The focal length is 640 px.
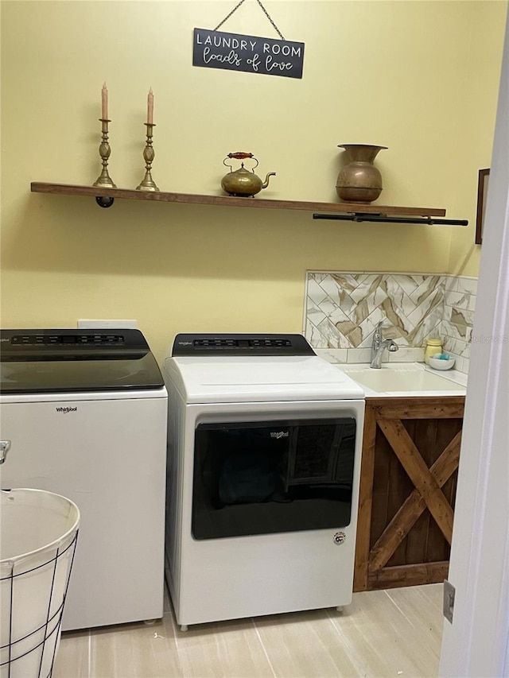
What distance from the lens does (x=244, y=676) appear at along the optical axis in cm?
209

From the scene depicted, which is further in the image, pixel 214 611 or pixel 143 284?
pixel 143 284

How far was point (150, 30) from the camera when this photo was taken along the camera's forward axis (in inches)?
101

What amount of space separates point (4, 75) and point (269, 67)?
41.9 inches

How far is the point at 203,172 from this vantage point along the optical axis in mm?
2734

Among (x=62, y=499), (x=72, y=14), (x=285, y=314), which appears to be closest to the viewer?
(x=62, y=499)

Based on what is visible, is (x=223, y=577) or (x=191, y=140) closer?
(x=223, y=577)

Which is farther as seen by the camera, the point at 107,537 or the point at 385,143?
the point at 385,143

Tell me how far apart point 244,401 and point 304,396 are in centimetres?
22

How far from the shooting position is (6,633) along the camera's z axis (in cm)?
138

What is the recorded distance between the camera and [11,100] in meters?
2.47

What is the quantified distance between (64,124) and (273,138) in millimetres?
868

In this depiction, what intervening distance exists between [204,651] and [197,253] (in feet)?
5.13

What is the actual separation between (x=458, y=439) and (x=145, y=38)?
2053mm

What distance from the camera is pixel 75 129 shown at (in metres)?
2.55

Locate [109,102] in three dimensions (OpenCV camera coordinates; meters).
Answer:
(-0.58, -0.95, 2.57)

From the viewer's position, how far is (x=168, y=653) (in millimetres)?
2186

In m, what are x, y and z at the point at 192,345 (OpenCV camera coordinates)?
(-0.26, 0.03, 2.70)

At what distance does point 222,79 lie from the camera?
2.69m

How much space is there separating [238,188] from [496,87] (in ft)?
4.05

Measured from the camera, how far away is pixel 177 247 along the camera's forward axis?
2.76m

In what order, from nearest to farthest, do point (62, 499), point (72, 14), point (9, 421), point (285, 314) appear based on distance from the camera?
point (62, 499) → point (9, 421) → point (72, 14) → point (285, 314)

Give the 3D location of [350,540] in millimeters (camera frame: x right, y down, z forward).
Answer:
(360, 755, 2408)
